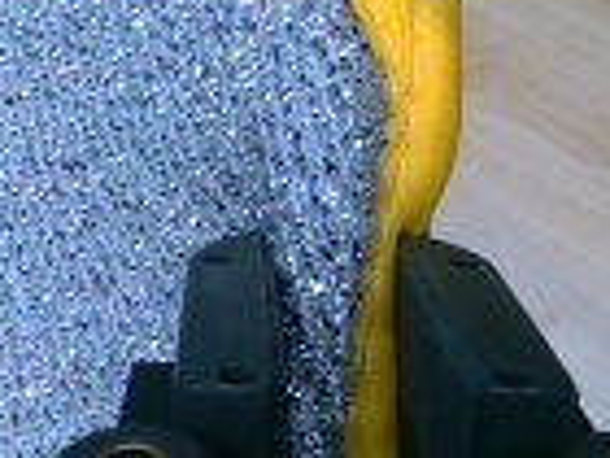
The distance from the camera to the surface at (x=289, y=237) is 9.3 cm.
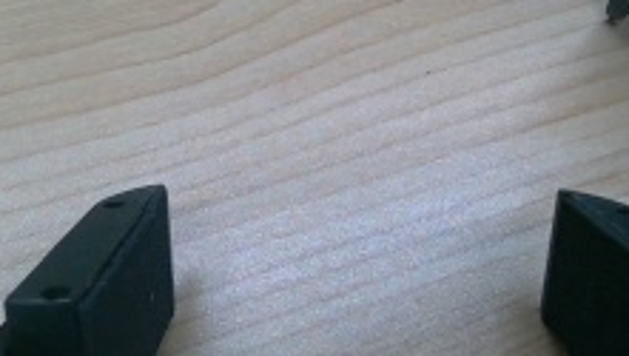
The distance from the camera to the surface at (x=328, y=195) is 11.8 cm.
